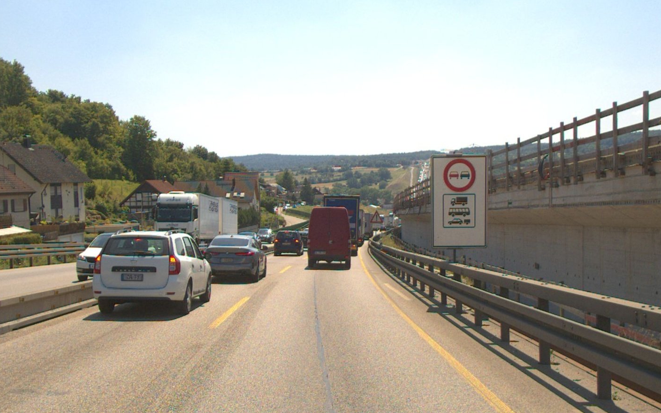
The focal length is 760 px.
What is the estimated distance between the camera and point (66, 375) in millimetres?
8197

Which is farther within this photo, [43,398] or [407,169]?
[407,169]

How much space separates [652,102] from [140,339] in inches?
462

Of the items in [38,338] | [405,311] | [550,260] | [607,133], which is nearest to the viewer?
[38,338]

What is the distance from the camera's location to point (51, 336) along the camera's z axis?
1127 centimetres

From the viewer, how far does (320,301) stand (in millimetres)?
17447

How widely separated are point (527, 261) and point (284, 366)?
22.7 meters

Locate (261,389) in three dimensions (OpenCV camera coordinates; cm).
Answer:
(-70, 175, 753)

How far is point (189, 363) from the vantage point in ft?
29.7

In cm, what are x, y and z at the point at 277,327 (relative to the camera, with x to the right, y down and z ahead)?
(-90, 195, 1267)

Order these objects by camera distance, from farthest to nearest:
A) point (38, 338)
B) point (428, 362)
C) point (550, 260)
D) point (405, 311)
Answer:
1. point (550, 260)
2. point (405, 311)
3. point (38, 338)
4. point (428, 362)

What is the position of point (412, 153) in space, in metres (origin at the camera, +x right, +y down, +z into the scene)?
(1.83, -1.12, 16.96)

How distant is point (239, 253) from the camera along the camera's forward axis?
22.7m

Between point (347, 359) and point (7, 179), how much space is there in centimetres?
7782

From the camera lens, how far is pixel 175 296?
13.3m

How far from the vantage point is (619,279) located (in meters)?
20.9

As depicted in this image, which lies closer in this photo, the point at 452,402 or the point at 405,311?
the point at 452,402

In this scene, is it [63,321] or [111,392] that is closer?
[111,392]

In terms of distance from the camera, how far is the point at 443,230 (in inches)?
675

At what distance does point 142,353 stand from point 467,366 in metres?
4.16

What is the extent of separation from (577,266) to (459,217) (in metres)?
8.68

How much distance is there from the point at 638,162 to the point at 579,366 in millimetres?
8754

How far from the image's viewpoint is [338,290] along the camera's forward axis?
20.7 m
